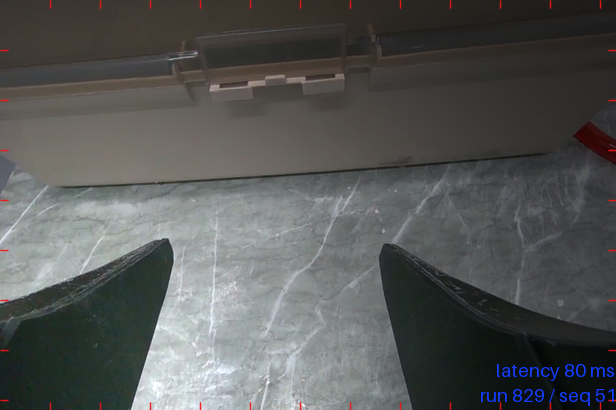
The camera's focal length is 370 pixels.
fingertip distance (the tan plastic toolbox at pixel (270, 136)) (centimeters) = 11
